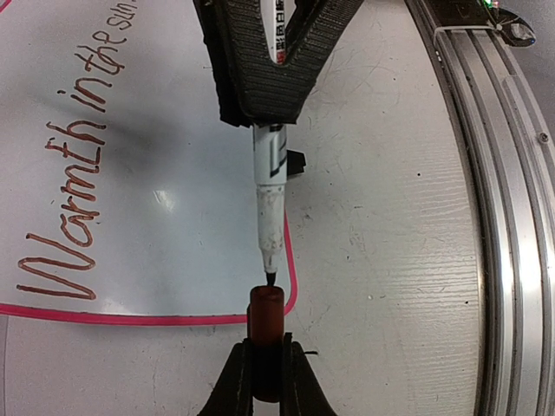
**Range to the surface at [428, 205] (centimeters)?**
23.4 cm

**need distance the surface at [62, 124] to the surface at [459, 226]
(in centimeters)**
32.4 cm

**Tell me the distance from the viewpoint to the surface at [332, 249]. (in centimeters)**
25.0 cm

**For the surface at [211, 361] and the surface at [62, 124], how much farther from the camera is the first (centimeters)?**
7.4 cm

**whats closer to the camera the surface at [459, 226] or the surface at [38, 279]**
The surface at [38, 279]

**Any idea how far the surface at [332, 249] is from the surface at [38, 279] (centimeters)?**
22.3 cm

